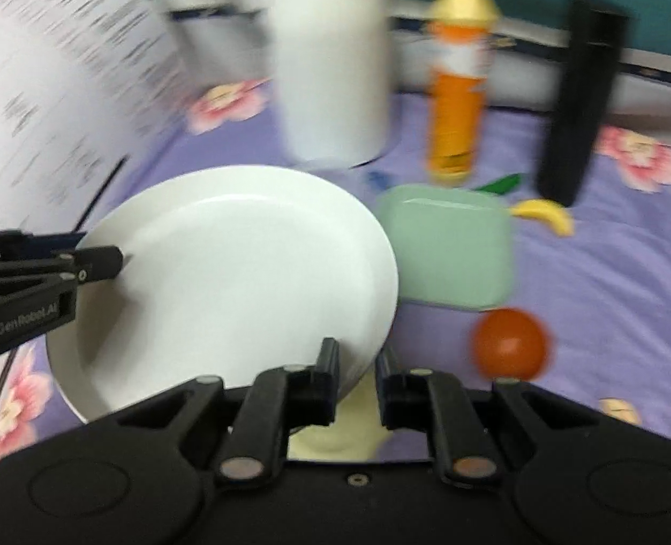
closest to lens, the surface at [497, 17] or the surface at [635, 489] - The surface at [635, 489]
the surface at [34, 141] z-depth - 37.1cm
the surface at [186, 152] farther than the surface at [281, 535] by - 46.2cm
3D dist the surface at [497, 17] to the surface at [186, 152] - 43.3cm
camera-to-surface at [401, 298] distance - 33.5cm
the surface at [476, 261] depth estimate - 34.6cm
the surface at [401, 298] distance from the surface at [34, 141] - 47.2cm
